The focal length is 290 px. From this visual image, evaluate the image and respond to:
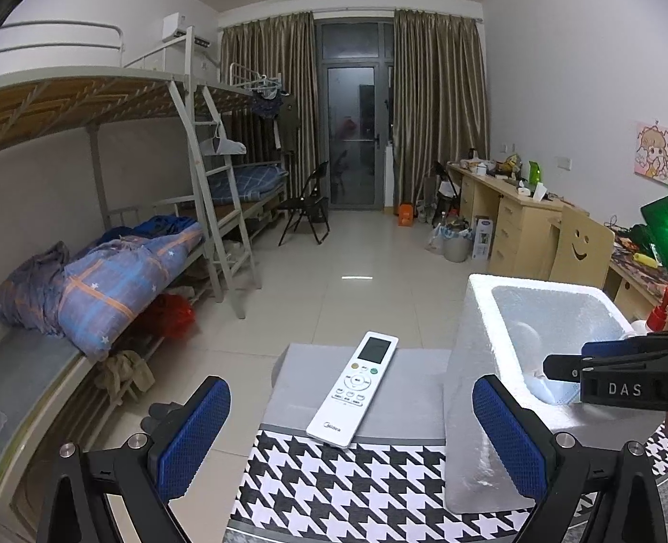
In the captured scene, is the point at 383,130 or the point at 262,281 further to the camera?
the point at 383,130

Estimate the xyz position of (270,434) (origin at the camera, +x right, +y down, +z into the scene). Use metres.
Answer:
(-0.074, 0.182, 0.291)

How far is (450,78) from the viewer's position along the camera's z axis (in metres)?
2.81

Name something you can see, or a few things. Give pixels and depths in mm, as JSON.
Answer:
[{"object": "houndstooth cloth", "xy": [348, 490], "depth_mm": 228}, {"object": "white remote control", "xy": [354, 387], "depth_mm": 329}]

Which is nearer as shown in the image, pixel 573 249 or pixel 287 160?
pixel 573 249

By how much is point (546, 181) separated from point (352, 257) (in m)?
1.84

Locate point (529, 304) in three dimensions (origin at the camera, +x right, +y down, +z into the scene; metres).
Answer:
(0.196, 0.031, 0.248)

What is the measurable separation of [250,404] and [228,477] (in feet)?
1.24

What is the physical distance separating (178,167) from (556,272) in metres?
3.33

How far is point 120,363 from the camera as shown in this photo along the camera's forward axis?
110.3 centimetres

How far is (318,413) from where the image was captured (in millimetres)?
299

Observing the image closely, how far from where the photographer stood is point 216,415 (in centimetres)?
9.3

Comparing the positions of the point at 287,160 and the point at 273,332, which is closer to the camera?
the point at 273,332

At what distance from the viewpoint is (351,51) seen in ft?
9.81

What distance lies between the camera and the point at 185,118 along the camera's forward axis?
1.25 m

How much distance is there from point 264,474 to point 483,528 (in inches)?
8.90

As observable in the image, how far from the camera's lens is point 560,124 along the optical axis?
5.129 ft

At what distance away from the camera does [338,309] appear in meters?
1.86
